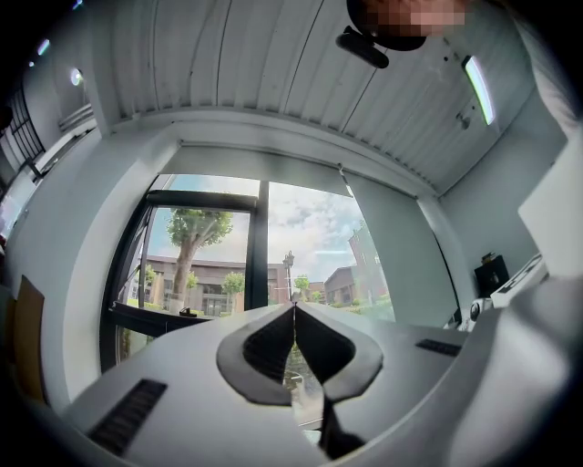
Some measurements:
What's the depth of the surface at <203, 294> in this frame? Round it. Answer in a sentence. Along the camera's viewing axis, the surface at <203, 294> is 0.67 m out.
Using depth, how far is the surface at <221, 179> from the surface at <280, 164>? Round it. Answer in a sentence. distance from the surface at <221, 179> to the surface at <280, 164> is roughly 0.53 m
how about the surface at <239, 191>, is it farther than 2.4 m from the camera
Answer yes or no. No.
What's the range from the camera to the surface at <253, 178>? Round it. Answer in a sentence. Relative to the camera, the surface at <253, 178> sits at a depth of 1.01 m.
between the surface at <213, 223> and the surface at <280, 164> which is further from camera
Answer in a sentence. Of the surface at <213, 223> and the surface at <280, 164>, the one with the larger depth is the surface at <280, 164>.
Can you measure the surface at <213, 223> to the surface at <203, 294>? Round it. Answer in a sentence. The surface at <203, 294> lies at a distance from the surface at <213, 223> of about 0.47 m.
